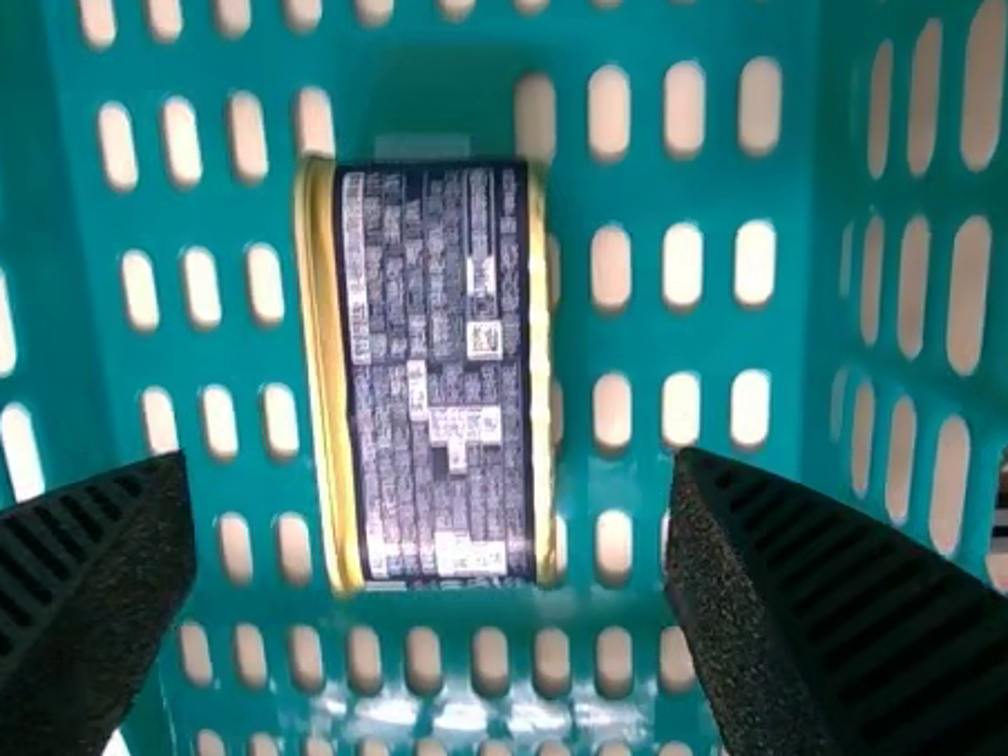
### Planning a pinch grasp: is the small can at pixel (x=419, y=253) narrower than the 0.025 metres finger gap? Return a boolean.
false

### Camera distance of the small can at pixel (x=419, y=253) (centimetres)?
The range from the camera to the small can at pixel (x=419, y=253) is 17.8 centimetres.

